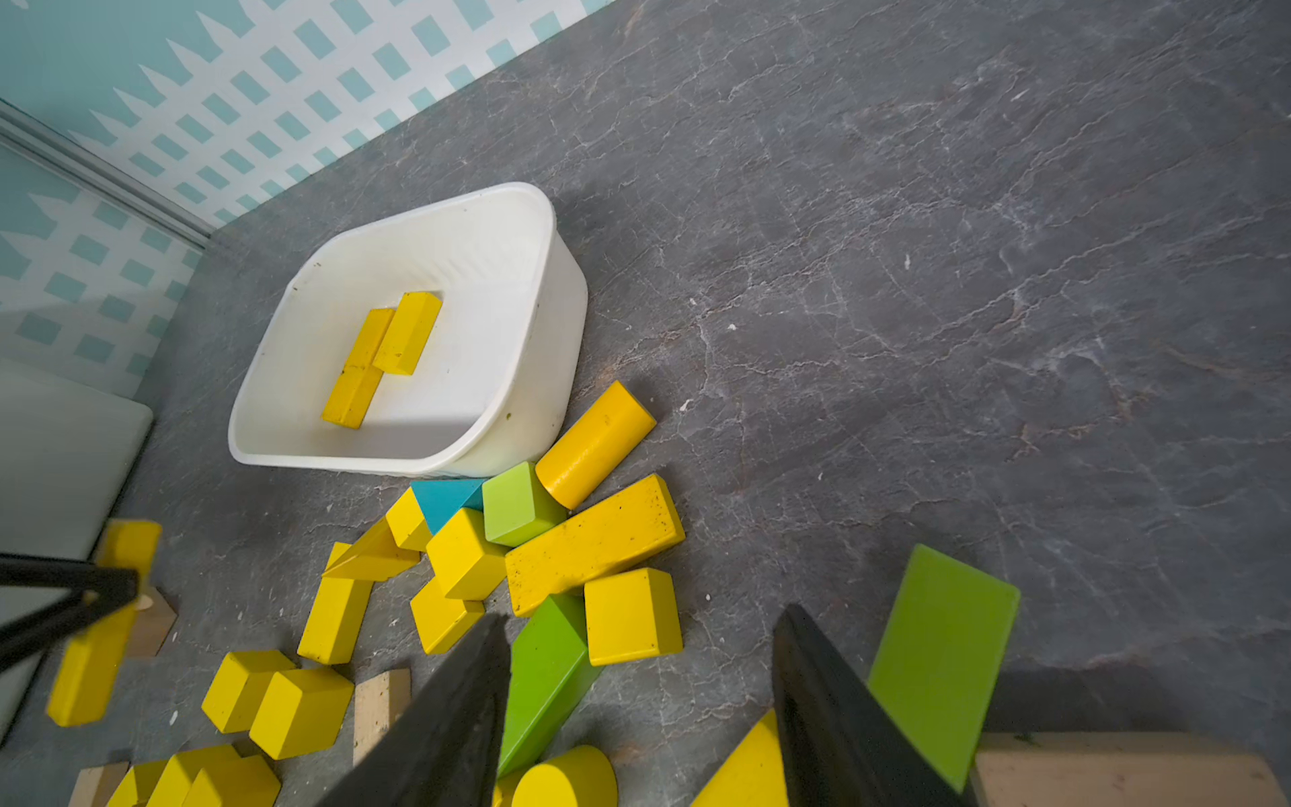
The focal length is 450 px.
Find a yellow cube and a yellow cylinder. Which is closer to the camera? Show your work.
Yellow cube: pixel (306, 696), depth ~ 23.8 cm
Yellow cylinder: pixel (571, 780), depth ~ 16.8 cm
Comparison: 16.8 < 23.8
Closer to the camera: yellow cylinder
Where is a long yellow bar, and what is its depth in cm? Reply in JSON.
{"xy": [625, 528], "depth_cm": 21.1}
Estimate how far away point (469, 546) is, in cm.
22.9
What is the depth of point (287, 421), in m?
0.336
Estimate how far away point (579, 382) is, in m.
0.275
